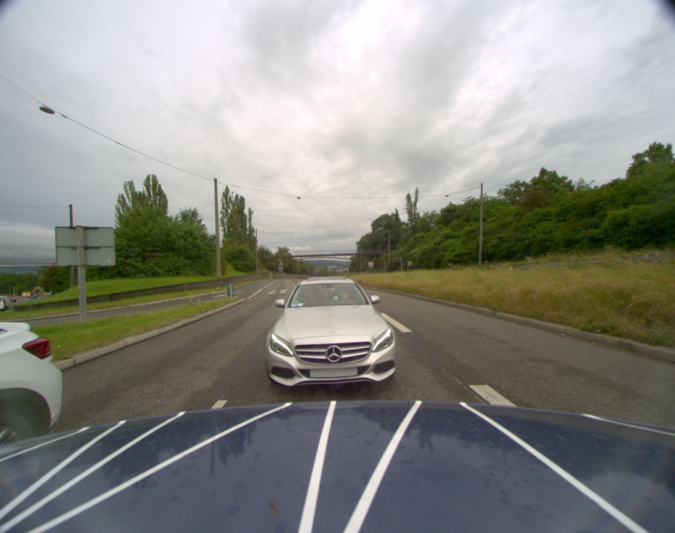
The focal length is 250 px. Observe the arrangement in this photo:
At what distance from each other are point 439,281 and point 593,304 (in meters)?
8.72

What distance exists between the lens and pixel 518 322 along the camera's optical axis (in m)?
6.97

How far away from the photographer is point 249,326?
811cm

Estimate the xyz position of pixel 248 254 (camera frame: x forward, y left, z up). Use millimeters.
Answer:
(49454, 17640, 2324)

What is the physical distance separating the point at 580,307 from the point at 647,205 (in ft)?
78.6

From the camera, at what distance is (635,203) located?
865 inches

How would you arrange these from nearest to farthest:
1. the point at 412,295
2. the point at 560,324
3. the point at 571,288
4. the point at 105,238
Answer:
the point at 560,324
the point at 571,288
the point at 105,238
the point at 412,295

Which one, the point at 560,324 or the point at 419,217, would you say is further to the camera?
the point at 419,217

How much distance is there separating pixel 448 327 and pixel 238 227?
73665 mm

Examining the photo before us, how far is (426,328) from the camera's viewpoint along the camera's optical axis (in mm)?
7188

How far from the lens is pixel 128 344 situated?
5.84m

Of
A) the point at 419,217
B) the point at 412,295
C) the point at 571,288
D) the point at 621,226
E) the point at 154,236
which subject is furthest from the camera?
the point at 419,217

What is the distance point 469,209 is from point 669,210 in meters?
34.8

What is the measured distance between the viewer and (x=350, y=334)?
3304 mm

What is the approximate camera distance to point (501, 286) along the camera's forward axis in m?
9.74

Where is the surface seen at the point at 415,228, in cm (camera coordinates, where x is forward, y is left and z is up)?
(7369, -2237, 1087)

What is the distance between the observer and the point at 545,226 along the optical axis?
27.4 meters

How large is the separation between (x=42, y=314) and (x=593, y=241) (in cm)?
4267

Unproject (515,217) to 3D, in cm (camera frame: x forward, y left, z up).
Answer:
(3734, -2581, 702)

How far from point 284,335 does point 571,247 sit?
3032 centimetres

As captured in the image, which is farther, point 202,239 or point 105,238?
point 202,239

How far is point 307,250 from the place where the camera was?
7551cm

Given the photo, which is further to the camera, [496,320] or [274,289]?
[274,289]
